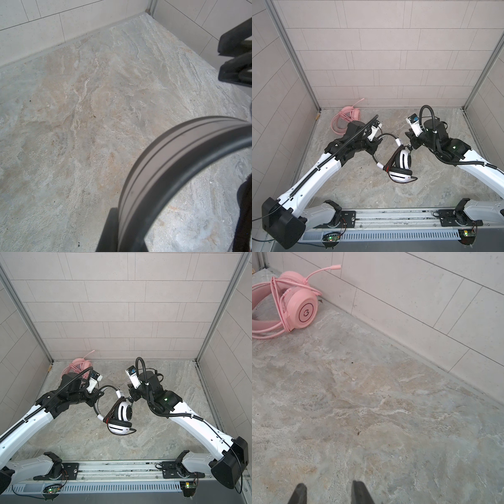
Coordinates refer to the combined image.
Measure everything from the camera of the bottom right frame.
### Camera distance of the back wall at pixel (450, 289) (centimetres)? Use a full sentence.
The range from the camera to the back wall at pixel (450, 289) is 47.9 cm.

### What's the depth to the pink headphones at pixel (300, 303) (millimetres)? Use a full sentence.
The camera sees the pink headphones at pixel (300, 303) at a depth of 444 mm.

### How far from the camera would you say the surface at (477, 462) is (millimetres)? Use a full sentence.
The depth of the surface at (477, 462) is 453 mm.

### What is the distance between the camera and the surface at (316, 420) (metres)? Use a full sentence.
Looking through the camera, the surface at (316, 420) is about 0.387 m away.

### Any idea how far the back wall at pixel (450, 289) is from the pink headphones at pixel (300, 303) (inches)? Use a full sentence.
The distance separating the back wall at pixel (450, 289) and the pink headphones at pixel (300, 303) is roughly 13.5 in.

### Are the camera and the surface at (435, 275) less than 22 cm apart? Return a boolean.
False

